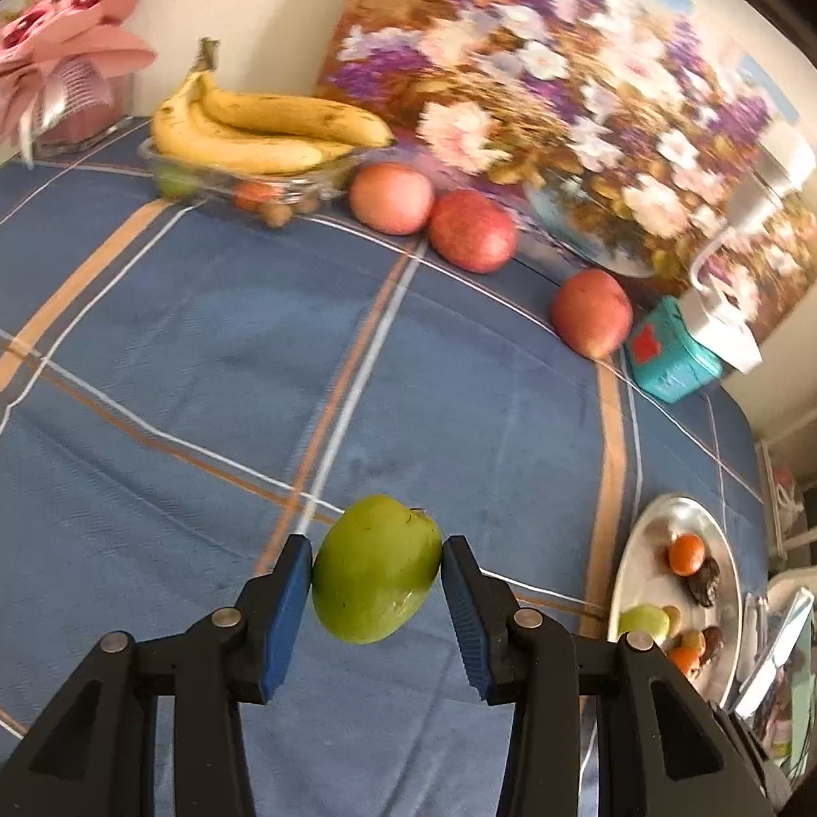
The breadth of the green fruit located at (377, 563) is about 0.034 m.
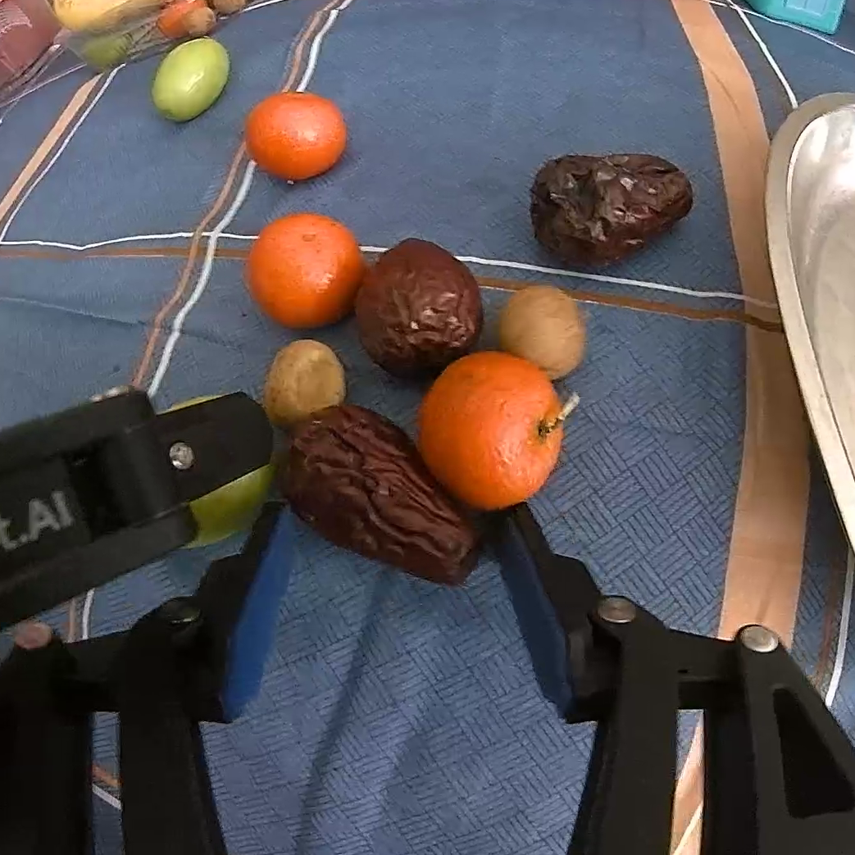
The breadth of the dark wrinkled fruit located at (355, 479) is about 0.028 m.
